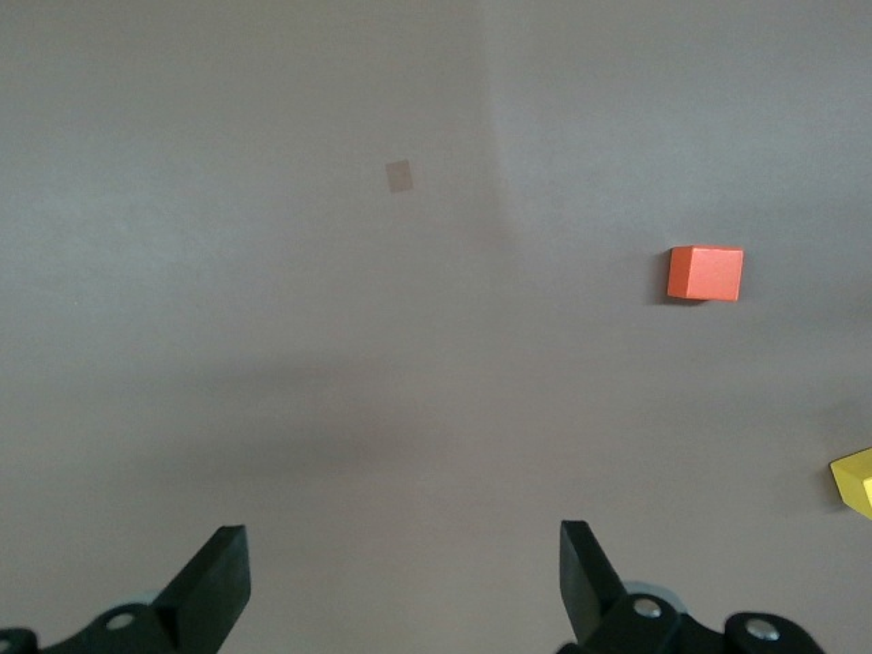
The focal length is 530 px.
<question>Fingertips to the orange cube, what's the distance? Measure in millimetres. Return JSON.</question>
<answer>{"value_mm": 427}</answer>
